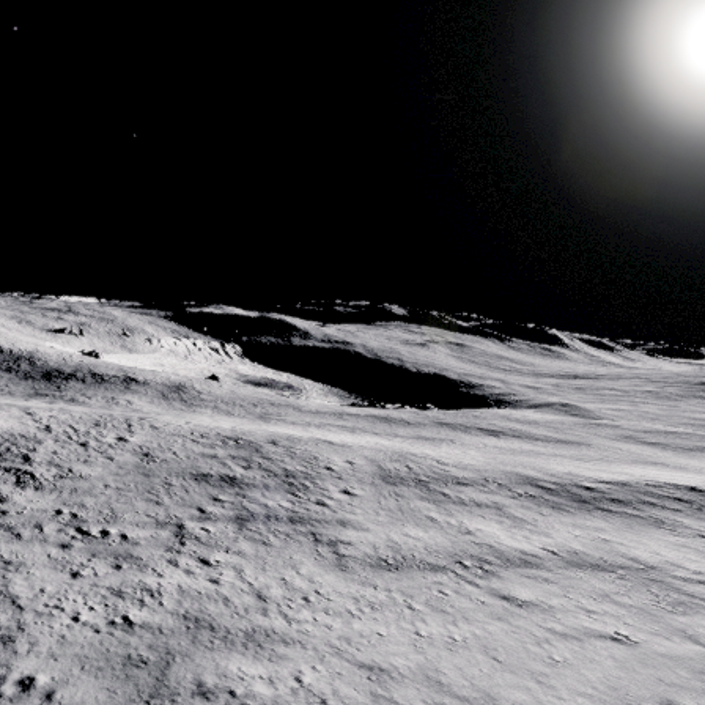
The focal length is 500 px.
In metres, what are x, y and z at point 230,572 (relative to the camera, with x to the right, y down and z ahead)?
(-5.09, 9.35, 20.35)

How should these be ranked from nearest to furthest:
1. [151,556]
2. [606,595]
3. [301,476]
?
[606,595] → [151,556] → [301,476]

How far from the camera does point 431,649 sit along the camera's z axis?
583 inches

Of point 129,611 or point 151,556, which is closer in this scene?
point 129,611

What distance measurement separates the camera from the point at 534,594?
1946 centimetres

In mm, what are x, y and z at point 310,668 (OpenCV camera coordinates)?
(-1193, 9167, 13611)

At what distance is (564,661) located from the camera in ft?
46.6

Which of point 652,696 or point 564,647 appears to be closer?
point 652,696

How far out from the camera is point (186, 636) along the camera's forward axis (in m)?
15.3

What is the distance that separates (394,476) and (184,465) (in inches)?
608

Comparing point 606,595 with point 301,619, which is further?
point 606,595

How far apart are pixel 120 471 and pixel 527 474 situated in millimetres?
31992

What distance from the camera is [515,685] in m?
12.9

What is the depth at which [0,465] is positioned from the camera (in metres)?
31.8

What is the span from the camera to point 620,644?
15.4 m

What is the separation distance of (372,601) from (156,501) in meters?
15.8

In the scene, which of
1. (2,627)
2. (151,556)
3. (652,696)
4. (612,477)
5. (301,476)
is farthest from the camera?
(612,477)

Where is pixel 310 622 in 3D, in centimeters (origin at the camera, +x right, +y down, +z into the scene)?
(-142, 937, 1640)

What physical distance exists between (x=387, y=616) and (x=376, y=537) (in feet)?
27.5

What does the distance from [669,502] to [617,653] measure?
86.4 ft

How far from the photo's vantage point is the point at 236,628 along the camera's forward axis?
624 inches

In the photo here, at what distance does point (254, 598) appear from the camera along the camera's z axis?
1806cm

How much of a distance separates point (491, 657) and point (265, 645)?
7.01 m
